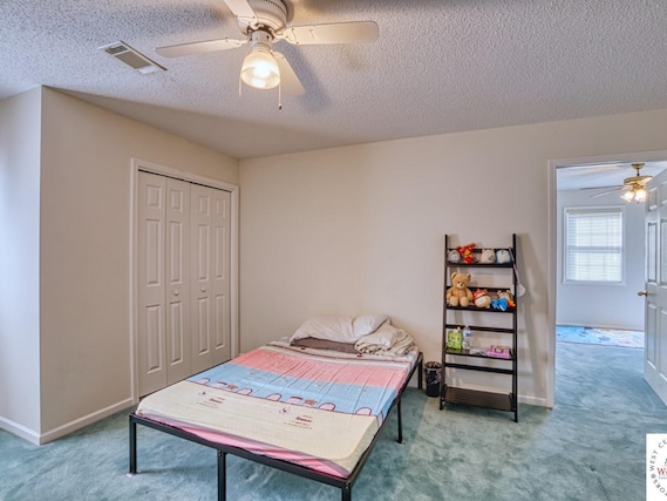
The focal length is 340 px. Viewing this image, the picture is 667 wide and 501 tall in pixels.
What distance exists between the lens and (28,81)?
228cm

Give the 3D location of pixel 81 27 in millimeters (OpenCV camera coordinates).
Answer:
(-1259, -1115, 1715)

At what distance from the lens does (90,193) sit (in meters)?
2.61

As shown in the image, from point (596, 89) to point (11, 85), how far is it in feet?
12.9

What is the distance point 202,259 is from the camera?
3.60 m

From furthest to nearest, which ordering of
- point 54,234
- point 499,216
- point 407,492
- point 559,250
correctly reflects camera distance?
point 559,250, point 499,216, point 54,234, point 407,492

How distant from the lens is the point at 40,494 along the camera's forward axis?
186cm

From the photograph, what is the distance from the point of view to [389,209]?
132 inches

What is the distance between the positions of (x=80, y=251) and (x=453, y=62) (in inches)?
113

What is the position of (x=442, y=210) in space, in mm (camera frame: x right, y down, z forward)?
(1035, -376, 3147)

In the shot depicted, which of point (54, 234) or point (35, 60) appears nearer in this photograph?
point (35, 60)

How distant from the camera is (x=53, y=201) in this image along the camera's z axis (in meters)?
2.39

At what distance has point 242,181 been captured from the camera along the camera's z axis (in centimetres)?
407

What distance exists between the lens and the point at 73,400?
249cm

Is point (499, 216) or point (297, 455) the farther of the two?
point (499, 216)

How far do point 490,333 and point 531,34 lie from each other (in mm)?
2278

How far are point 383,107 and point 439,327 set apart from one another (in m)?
2.02

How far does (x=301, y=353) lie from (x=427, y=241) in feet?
5.11

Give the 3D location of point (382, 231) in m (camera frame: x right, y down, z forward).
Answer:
(0.50, -0.19, 3.38)

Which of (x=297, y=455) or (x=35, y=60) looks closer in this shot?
(x=297, y=455)

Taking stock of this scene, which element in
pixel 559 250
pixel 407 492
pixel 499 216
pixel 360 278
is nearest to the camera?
pixel 407 492

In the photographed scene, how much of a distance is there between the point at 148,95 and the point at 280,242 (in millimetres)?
1894

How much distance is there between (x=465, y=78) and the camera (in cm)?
210
